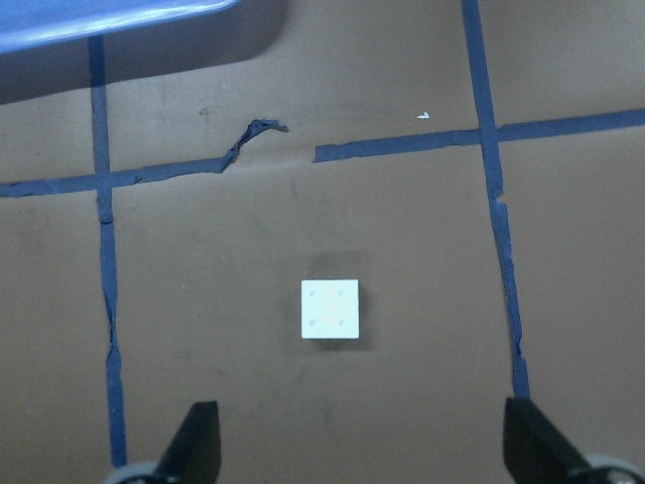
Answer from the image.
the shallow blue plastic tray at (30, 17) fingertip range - 32.7 cm
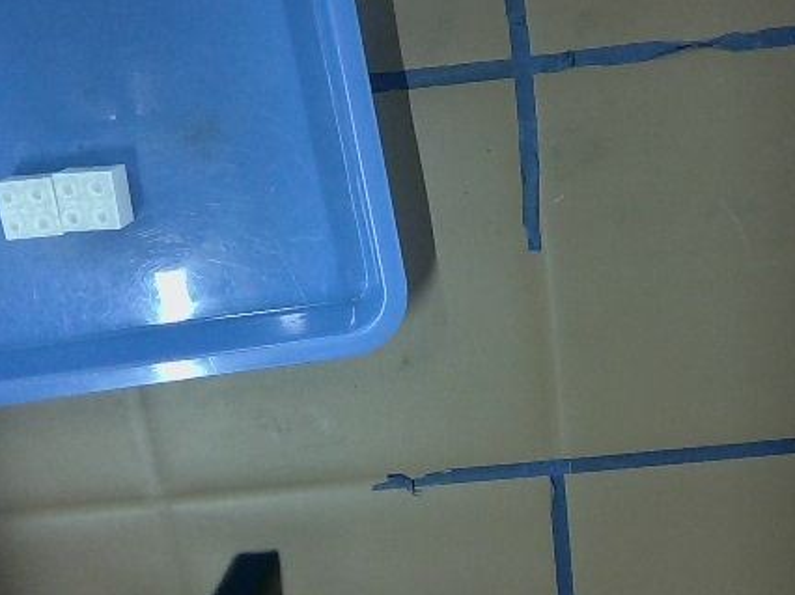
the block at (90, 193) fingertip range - 38.3 cm
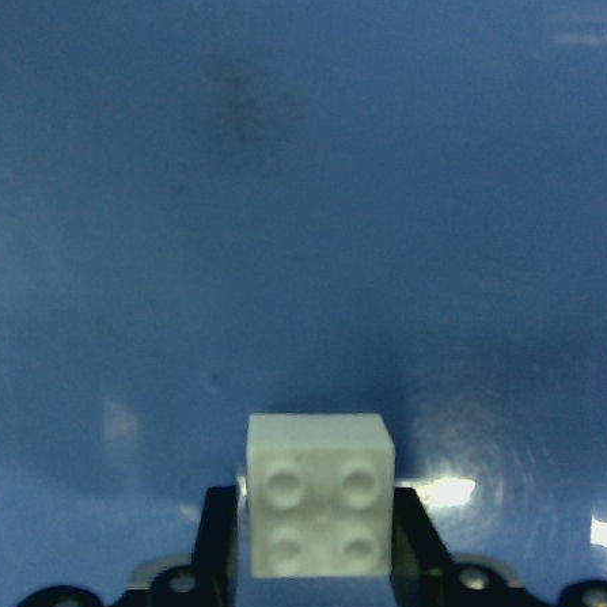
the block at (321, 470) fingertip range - 2.6 cm
